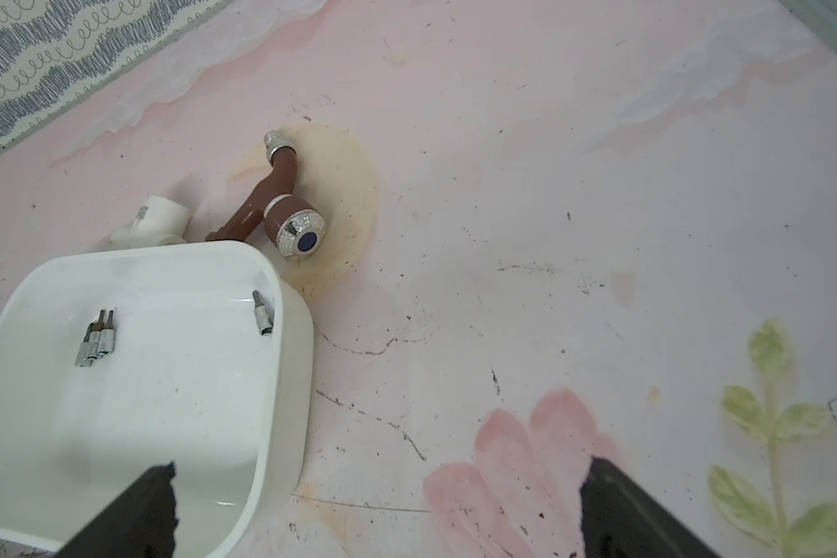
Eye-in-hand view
Along the line the hand is pointing, how far ahead of the fingertips does the white pipe fitting @ x=156, y=224 lie (millimeters)? Reply in plain English.
It's 247 millimetres.
How far in front of the end effector tip, along its axis, is the brown faucet @ x=284, y=198 (millimeters)? Reply in plain English.
Approx. 223 millimetres.
Is the box @ x=290, y=397 sitting left or right of the fingertips? Reply in plain English.
Easy: left.
How far should the end effector advance along its axis to be level with the box @ x=290, y=397 (millimeters)? Reply in plain English.
120 millimetres from the fingertips.
